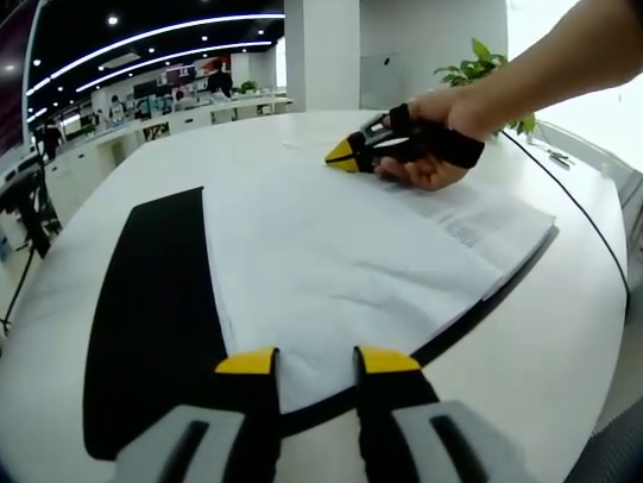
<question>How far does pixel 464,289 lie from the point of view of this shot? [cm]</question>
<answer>15 cm</answer>
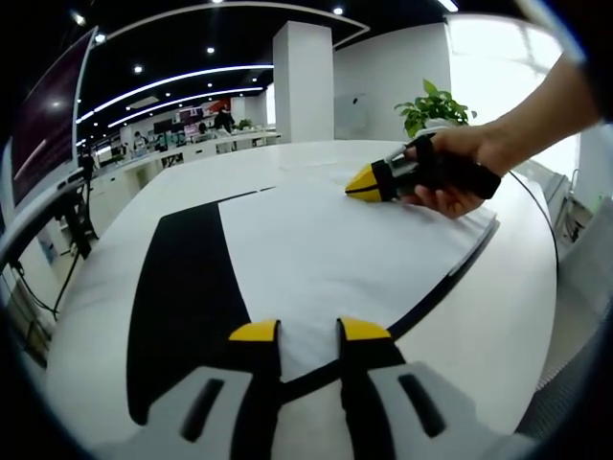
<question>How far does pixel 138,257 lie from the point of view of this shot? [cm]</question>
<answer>19 cm</answer>
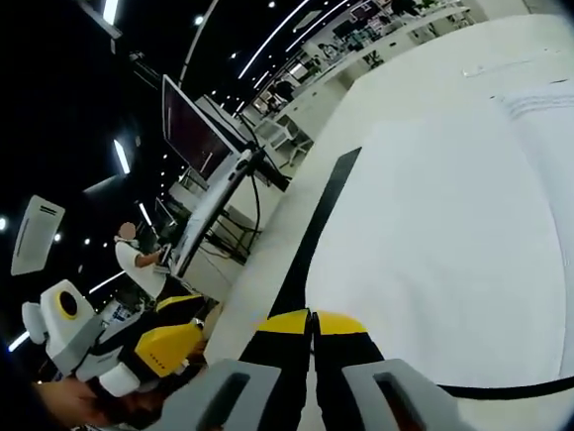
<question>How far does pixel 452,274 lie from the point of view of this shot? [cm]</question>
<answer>10 cm</answer>
